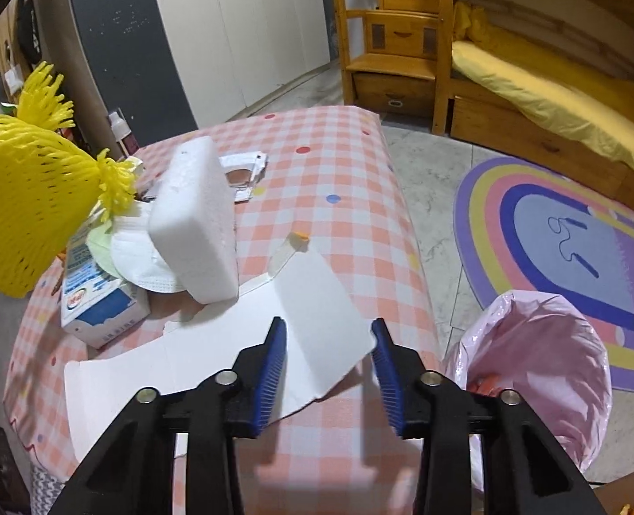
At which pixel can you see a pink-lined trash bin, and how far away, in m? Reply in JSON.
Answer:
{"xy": [542, 365], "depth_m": 0.307}

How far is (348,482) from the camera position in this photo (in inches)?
3.69

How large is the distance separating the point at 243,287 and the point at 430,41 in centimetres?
148.9

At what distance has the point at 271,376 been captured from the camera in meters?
0.088

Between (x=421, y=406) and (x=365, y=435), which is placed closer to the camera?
(x=421, y=406)

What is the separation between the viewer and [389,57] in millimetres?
1082

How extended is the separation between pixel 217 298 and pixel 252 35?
66.09 inches

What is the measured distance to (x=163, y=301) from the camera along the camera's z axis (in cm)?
17.2

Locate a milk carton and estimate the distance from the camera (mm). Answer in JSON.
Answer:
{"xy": [99, 307], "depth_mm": 134}

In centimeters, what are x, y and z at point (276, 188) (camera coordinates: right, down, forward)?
(-3.5, -6.0, 23.1)

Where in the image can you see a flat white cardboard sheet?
(236,348)

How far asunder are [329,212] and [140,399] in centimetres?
17.3

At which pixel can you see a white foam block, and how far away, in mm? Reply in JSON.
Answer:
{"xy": [195, 219], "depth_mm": 116}

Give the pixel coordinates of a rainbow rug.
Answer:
(590, 241)

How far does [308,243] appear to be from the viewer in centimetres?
15.6

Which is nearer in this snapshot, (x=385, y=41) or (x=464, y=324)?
(x=464, y=324)

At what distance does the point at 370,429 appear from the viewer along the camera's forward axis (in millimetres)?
110

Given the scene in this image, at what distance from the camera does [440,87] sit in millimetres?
880

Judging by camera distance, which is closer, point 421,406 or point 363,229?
point 421,406

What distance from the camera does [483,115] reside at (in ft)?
2.814

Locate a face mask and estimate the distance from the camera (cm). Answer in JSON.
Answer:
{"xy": [147, 263], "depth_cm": 14.9}

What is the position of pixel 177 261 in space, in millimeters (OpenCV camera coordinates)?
(-71, 2, 127)

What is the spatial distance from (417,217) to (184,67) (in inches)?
47.25
